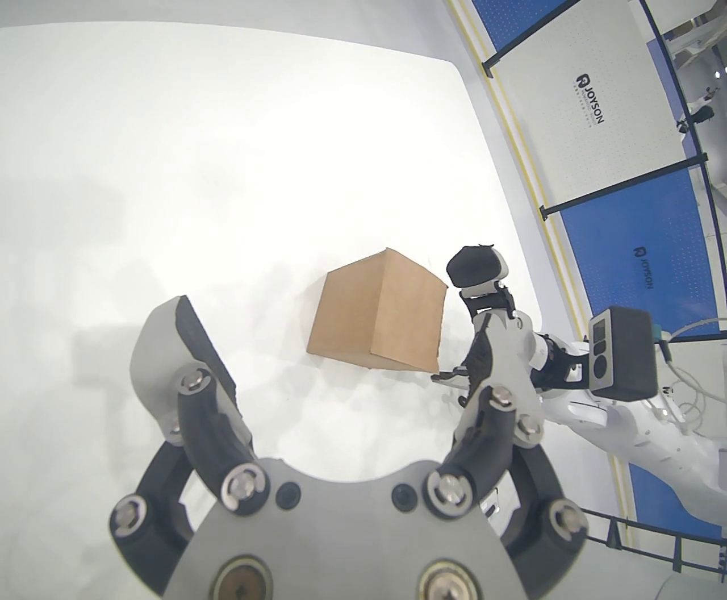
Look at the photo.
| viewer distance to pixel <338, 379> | 25.6 cm. |
